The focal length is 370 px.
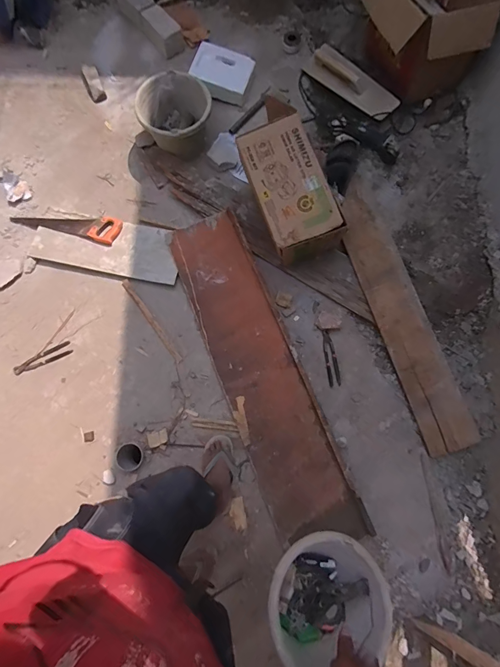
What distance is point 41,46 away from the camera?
177.1 centimetres

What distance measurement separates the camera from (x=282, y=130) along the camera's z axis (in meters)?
1.231

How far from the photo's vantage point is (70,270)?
1.516 meters

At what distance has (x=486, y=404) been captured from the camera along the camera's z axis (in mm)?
1419

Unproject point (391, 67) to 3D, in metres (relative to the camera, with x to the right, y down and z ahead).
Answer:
(0.584, -1.098, 1.511)

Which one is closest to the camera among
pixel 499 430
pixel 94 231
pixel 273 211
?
pixel 273 211

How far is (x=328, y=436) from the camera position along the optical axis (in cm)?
132.1

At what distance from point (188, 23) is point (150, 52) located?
10.20 inches

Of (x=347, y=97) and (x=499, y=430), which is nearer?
(x=499, y=430)

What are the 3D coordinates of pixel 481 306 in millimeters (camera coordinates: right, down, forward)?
(911, -105, 1437)

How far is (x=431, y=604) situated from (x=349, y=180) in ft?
5.234

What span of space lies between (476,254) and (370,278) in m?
0.422

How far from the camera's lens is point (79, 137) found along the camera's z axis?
5.368ft

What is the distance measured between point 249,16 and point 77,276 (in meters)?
1.555

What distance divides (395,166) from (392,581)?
1.599 metres

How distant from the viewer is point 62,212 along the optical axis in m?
1.569

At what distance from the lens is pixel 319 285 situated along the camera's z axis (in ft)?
5.005

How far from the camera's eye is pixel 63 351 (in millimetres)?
1452

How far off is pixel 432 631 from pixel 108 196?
2018 mm

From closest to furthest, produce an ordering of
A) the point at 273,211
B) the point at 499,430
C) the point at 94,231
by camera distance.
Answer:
the point at 273,211 → the point at 499,430 → the point at 94,231

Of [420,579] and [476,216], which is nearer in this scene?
[420,579]

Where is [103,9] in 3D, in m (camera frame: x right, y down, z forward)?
(-0.716, -1.581, 1.787)
